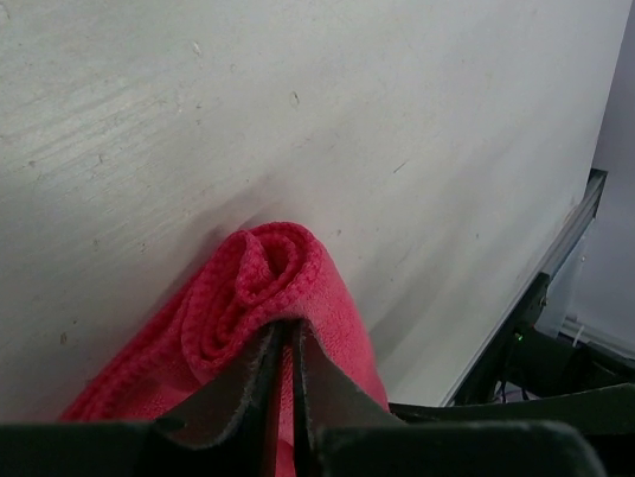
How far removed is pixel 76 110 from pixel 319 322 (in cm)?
8.9

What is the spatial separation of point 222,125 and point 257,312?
56 millimetres

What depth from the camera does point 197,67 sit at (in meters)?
0.125

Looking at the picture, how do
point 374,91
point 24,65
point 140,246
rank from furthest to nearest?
1. point 374,91
2. point 140,246
3. point 24,65

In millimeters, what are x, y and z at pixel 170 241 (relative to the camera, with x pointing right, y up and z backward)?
(-44, -1, -137)

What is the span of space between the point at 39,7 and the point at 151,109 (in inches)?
1.26

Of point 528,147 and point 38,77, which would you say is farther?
point 528,147

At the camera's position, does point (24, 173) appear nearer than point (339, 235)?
Yes

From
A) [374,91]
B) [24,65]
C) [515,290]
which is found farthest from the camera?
[515,290]

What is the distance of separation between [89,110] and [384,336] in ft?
0.692

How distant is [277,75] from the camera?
148mm

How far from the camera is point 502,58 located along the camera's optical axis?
0.893ft

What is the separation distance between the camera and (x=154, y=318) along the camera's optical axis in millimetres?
140

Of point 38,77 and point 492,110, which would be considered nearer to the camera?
point 38,77

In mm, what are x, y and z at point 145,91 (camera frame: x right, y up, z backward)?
(-44, 37, -117)

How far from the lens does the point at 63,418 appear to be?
0.127 meters

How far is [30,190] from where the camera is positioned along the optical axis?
0.104 meters

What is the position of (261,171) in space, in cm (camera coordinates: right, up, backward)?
(-1.9, 2.2, -15.6)

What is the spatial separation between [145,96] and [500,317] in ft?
1.453

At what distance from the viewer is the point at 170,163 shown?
12.9 cm

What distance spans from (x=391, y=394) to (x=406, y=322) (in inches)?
2.31

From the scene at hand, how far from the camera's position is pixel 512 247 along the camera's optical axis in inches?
16.63

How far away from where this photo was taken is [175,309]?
14.3 centimetres
